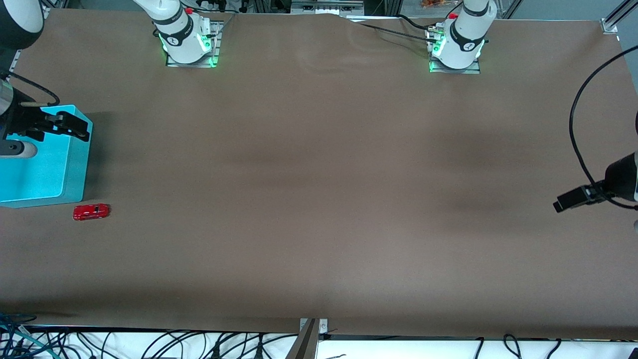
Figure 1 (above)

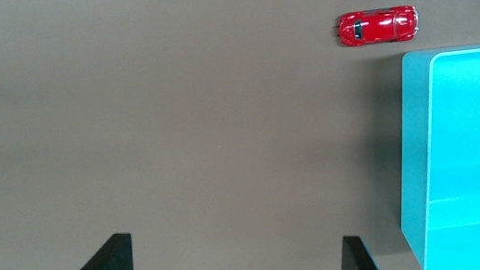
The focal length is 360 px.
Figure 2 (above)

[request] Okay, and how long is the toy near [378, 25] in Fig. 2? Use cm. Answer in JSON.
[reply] {"estimate_cm": 11}
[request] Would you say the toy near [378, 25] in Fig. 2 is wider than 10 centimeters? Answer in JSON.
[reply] {"estimate": false}
